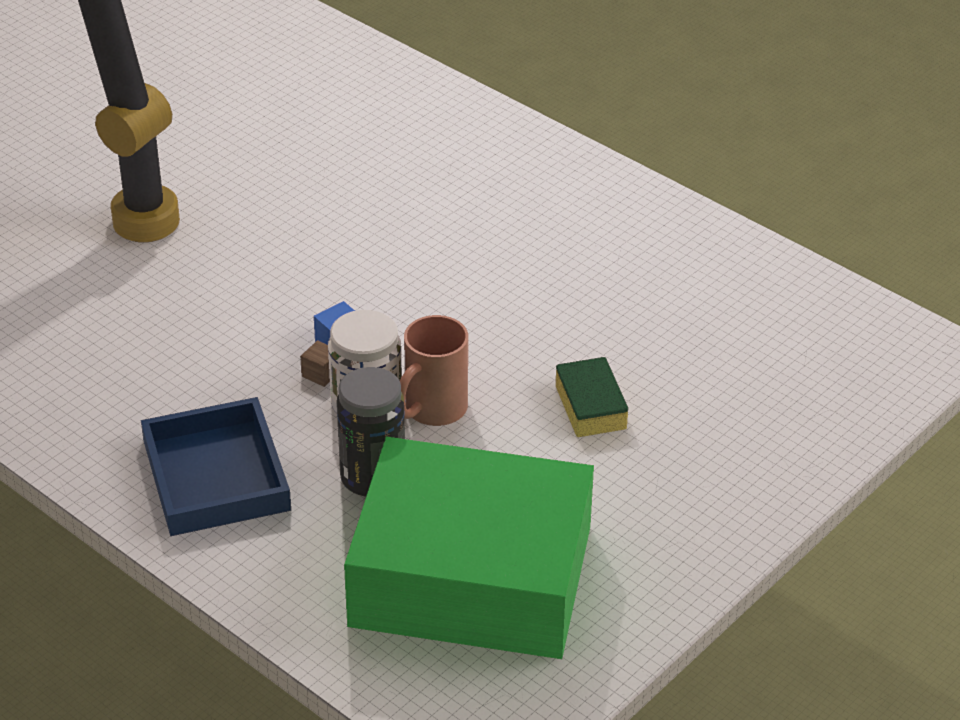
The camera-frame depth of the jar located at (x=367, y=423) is 2.14 meters.
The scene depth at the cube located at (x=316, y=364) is 2.32 meters.
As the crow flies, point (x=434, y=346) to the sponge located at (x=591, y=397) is 0.18 meters.
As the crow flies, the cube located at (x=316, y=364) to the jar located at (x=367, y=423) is 0.21 meters.
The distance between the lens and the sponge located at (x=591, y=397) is 2.28 meters.
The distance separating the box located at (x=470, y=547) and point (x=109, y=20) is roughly 0.76 meters.
